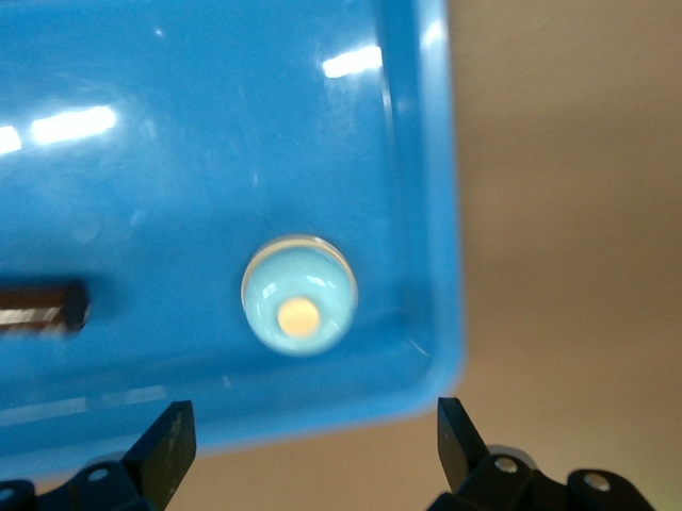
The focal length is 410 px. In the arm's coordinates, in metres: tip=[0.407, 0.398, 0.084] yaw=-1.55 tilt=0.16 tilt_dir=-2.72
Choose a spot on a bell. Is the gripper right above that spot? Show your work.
Bell: pixel (298, 296)
Going straight down, the gripper lands at: (315, 344)
Gap right in the image: about -0.007 m
Gap up in the image: about 0.027 m
Image right, in the arm's axes = (cos(yaw), sin(yaw)) = (cos(-1.55), sin(-1.55)) = (0.021, -1.000)
Image up, in the arm's axes = (-sin(yaw), cos(yaw)) = (1.000, 0.021)
Move = gap right * image right + gap up * image up = -0.007 * (0.021, -1.000) + 0.027 * (1.000, 0.021) = (0.027, 0.008) m
New position = tip + move = (0.407, 0.398) + (0.027, 0.008) = (0.434, 0.406) m
Distance to move = sqrt(0.027^2 + 0.008^2) = 0.028 m
Lined up (within 0.02 m)? 0.028 >= 0.02, so no
